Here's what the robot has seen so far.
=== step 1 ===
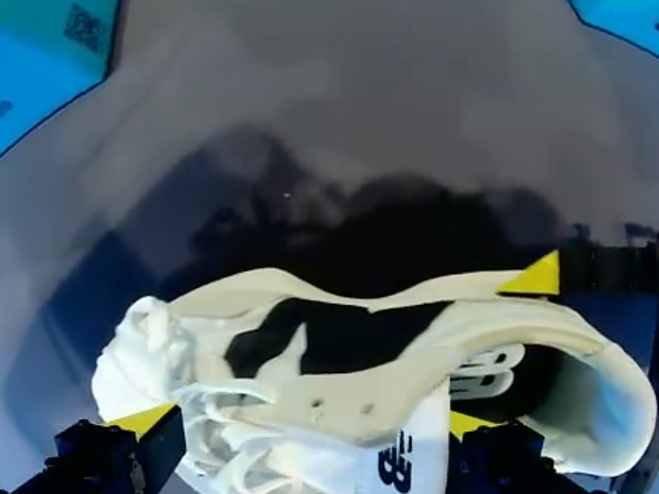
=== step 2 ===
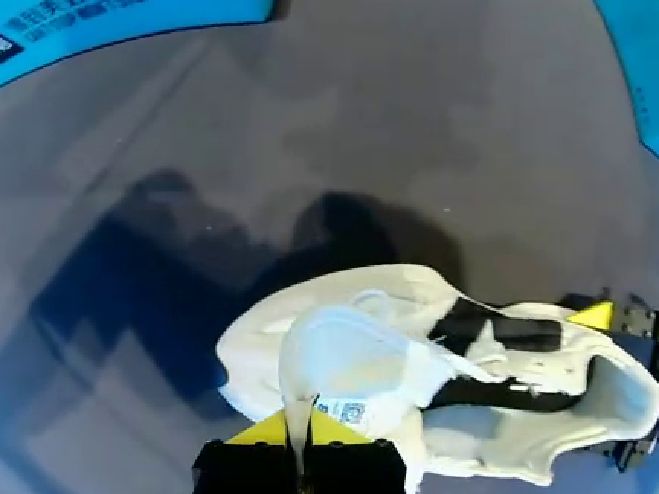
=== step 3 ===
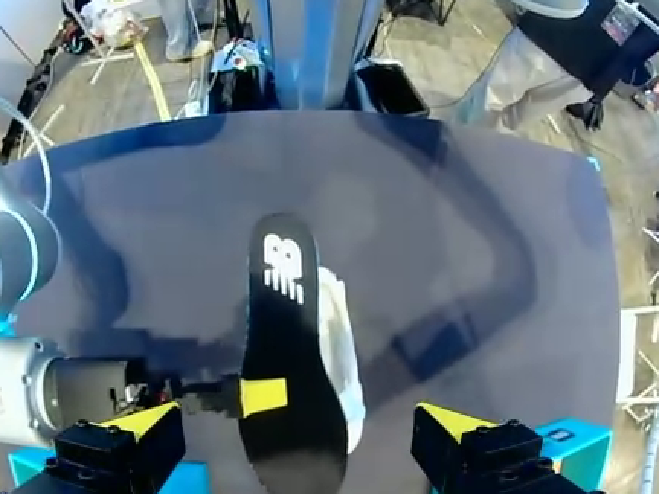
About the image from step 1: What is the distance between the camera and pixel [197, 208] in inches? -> 7.5
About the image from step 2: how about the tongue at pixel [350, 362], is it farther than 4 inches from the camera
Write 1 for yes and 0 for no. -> 1
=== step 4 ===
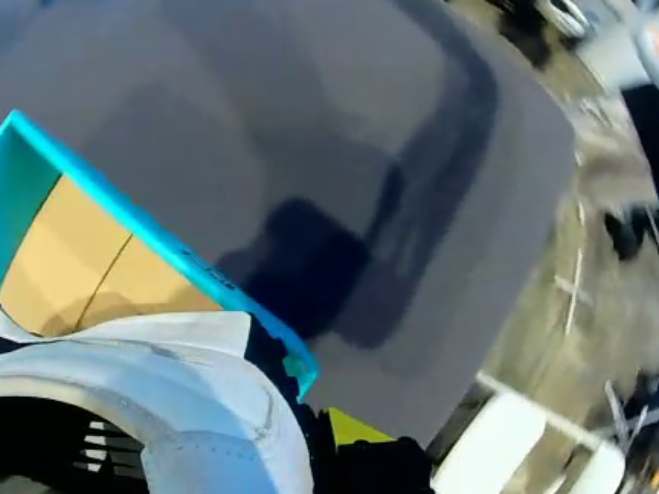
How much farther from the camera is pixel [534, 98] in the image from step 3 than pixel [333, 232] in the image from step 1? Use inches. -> 29.9
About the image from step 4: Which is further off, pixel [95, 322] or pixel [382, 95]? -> pixel [382, 95]
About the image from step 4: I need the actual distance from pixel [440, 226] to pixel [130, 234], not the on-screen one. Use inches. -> 14.5
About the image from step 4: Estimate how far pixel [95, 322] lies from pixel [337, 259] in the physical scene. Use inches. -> 11.4
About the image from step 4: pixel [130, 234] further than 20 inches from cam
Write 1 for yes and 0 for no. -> 0
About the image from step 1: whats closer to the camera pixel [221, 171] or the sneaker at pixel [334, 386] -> sneaker at pixel [334, 386]
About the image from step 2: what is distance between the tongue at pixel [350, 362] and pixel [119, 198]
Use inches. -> 7.9
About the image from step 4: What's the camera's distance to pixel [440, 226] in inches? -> 15.5
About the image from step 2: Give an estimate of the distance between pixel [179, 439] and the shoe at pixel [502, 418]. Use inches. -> 9.6
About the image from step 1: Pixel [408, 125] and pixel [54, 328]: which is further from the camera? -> pixel [54, 328]
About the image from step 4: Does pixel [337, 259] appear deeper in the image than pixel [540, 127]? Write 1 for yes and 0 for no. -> 0
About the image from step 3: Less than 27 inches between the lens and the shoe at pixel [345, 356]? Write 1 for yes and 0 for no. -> 1
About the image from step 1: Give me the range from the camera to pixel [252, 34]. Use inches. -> 7.3
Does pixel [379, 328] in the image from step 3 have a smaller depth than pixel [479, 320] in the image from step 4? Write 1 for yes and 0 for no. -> 0
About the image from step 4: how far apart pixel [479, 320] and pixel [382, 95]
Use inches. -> 12.9
